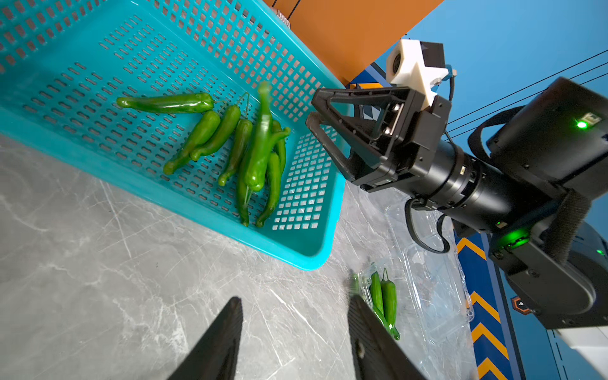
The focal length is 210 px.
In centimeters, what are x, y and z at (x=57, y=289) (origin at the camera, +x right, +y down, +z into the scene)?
(-20.1, 8.1, 17.8)

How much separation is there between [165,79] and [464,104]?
2.296 ft

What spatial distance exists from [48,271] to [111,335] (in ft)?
0.239

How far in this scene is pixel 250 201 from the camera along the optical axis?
301 millimetres

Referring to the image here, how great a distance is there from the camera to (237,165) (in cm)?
28.2

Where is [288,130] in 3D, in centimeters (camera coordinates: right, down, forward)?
(-1.4, -8.0, 32.3)

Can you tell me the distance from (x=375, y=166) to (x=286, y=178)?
184 millimetres

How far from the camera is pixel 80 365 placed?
0.174 m

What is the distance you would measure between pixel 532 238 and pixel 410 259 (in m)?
0.384

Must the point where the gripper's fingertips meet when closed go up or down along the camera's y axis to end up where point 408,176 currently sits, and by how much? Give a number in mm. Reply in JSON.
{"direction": "up", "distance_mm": 58}

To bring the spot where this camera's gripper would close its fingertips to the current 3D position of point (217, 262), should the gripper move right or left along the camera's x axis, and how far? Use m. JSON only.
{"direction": "left", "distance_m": 0.097}

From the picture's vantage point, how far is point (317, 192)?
27.7cm

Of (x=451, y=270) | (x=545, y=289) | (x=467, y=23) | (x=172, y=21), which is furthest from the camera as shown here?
(x=451, y=270)

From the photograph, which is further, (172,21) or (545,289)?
(172,21)

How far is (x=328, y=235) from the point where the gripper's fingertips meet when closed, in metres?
0.143

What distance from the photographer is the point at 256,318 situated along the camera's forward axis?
0.266 meters

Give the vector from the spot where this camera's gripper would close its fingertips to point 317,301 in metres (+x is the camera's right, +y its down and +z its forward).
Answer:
(0.030, 0.113, 0.229)

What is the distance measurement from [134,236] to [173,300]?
0.242 feet

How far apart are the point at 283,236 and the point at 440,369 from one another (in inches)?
19.84

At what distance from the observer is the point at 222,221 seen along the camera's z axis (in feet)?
0.550

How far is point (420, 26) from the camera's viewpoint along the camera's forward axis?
0.425 metres

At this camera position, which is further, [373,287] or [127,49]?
[373,287]

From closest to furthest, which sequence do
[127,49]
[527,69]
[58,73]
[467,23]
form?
[58,73] → [127,49] → [467,23] → [527,69]

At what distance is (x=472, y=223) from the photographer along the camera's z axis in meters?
0.191

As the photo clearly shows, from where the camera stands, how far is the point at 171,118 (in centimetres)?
26.5

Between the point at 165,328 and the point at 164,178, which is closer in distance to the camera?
the point at 165,328

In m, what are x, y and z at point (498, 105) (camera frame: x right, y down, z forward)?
(0.539, -0.205, 0.570)
